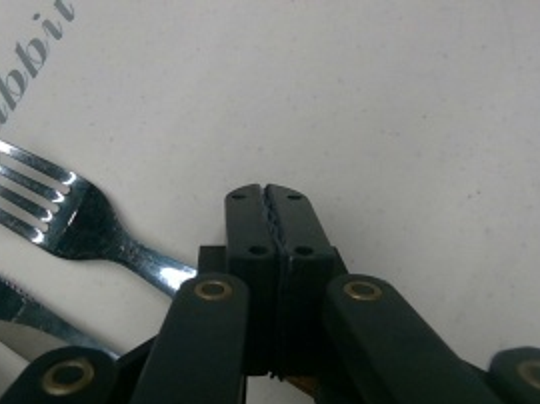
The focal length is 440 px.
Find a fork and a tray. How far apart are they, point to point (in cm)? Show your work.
Fork: at (77, 231), depth ≈ 12.5 cm
Tray: at (457, 121), depth ≈ 10.6 cm
Difference in the image plane ≈ 10.4 cm
Depth difference = 12.5 − 10.6 = 1.9 cm
Straight-line distance = √(difference in the image plane² + depth difference²) = √(10.4² + 1.9²) = 10.6 cm
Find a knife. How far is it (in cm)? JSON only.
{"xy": [3, 309], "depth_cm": 12.6}
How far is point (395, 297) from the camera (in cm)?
7.3
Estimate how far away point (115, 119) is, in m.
0.135
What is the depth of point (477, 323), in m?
0.094
